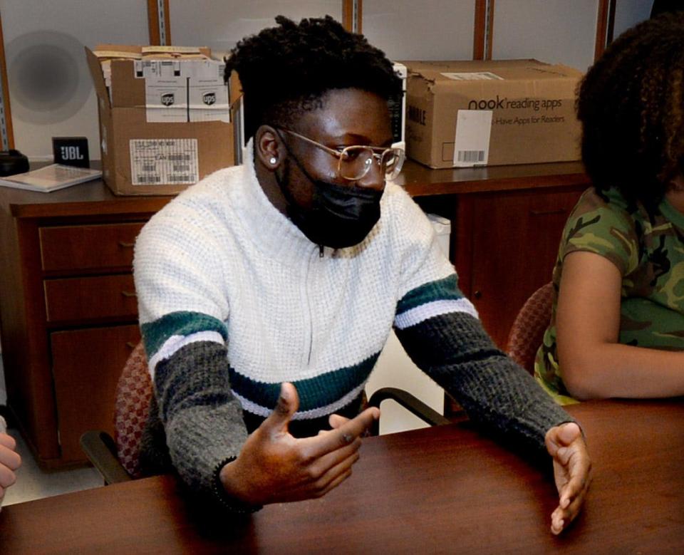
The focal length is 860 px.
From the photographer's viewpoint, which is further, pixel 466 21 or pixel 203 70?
pixel 466 21

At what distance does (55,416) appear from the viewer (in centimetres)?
246

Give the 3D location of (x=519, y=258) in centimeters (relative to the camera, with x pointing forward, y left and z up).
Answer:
(277, -57, 6)

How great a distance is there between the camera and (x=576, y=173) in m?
2.73

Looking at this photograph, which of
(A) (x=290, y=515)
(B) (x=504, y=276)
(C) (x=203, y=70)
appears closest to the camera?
(A) (x=290, y=515)

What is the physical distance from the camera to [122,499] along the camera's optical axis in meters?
1.01

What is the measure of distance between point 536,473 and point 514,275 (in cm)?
172

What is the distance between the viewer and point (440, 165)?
2.72m

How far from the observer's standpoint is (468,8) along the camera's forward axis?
3189 millimetres

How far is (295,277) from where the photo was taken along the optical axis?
51.9 inches

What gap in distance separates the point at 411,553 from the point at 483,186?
1.79 meters

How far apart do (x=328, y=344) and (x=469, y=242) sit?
1413mm

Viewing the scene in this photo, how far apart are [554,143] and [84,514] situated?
2.23 m

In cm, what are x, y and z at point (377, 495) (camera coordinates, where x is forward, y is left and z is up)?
(104, -4, -26)

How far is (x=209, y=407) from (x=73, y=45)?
2.04 m

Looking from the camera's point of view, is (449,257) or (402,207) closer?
(402,207)

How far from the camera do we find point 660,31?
1478 mm

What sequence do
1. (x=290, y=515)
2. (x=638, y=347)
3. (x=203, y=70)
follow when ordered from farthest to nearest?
1. (x=203, y=70)
2. (x=638, y=347)
3. (x=290, y=515)

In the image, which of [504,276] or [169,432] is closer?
[169,432]

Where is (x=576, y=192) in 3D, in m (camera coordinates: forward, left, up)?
(2.77, -0.75, 0.27)

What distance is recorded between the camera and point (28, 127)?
277 centimetres

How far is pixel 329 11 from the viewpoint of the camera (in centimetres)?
302

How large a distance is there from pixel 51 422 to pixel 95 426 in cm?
12
